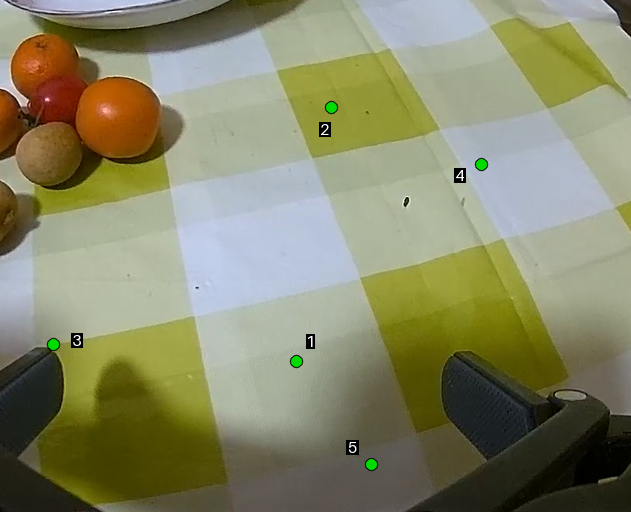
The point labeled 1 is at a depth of 0.181 m.
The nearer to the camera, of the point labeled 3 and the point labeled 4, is the point labeled 3.
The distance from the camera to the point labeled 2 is 0.245 m.
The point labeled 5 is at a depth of 0.163 m.
